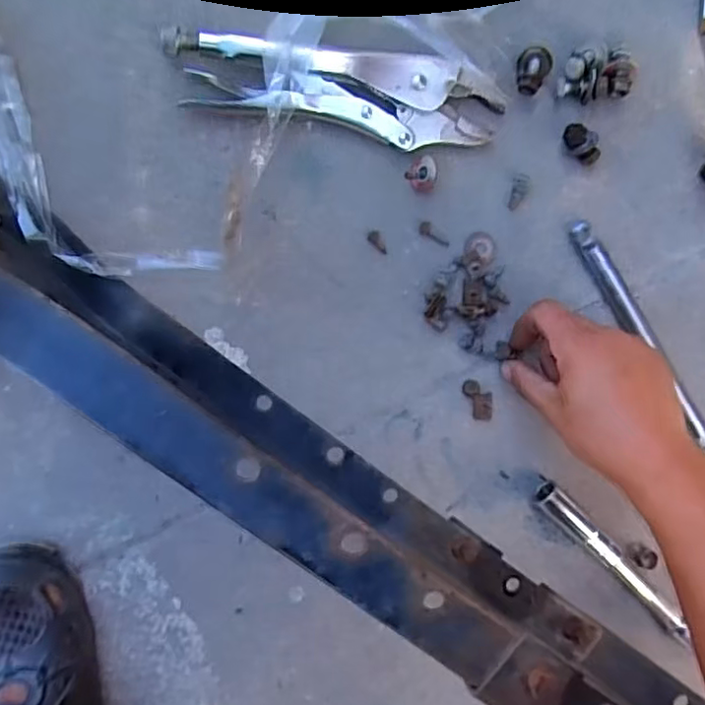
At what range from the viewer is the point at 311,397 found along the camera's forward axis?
454 mm

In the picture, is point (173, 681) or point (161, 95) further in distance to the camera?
point (173, 681)

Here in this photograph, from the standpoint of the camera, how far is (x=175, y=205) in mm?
433

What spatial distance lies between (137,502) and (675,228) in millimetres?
440

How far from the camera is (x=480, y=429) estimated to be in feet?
1.550

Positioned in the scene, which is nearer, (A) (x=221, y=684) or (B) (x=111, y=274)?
(B) (x=111, y=274)

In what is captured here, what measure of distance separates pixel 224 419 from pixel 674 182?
35.6cm

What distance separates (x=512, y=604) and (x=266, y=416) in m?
0.217

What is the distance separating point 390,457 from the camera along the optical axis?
46.8 centimetres

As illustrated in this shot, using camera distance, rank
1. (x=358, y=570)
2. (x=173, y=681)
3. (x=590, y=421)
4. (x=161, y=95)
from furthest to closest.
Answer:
(x=173, y=681)
(x=161, y=95)
(x=590, y=421)
(x=358, y=570)

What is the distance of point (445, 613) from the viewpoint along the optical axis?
291 mm

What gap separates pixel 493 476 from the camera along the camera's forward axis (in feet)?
1.567

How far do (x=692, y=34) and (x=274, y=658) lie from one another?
0.543 meters

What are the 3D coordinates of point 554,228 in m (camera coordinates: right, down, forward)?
(0.145, -0.089, 0.453)

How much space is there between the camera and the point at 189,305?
0.442 metres

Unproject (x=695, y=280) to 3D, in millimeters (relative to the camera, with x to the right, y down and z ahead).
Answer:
(251, -53, 462)

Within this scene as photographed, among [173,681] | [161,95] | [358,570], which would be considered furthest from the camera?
[173,681]

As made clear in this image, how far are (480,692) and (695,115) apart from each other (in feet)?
1.312

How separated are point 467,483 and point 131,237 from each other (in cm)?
30.0

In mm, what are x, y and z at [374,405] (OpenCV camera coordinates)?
(16, 39, 462)

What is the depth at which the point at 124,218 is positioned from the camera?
43.2 cm

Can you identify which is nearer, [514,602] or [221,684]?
[514,602]

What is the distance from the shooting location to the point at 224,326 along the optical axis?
17.63 inches
